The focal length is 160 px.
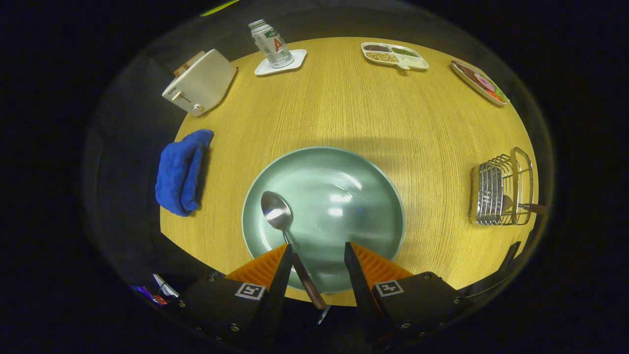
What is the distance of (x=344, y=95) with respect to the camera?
242 mm

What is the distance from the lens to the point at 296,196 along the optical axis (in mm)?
204

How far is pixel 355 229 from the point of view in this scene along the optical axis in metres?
0.18

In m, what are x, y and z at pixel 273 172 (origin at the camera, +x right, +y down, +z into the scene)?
(-0.060, -0.010, 0.205)

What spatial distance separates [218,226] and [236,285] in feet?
0.70

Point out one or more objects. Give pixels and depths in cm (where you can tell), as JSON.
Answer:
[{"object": "folded blue cloth", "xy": [182, 172]}, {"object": "divided snack tray", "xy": [395, 55]}, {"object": "white coaster", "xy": [299, 59]}, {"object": "dark brown handle", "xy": [304, 276], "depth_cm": 13.5}, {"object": "silver wire cutlery holder", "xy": [501, 189]}, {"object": "light wooden table", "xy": [344, 113], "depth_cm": 23.3}]

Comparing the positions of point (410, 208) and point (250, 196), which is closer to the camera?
point (410, 208)

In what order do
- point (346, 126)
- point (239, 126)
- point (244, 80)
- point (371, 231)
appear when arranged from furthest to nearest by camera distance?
point (244, 80) > point (239, 126) > point (346, 126) > point (371, 231)

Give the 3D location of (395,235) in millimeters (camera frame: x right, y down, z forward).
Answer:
(87, 73, 153)

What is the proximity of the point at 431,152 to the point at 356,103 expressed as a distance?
5.93 inches

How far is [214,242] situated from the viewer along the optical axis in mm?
223

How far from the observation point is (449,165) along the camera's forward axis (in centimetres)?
17.4

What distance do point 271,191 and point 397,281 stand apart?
189mm

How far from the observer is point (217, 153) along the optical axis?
0.27 metres

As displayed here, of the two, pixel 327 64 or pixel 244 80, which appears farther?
pixel 244 80

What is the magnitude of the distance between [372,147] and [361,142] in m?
0.02

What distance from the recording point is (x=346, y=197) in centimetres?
19.0

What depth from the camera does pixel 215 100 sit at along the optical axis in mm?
282
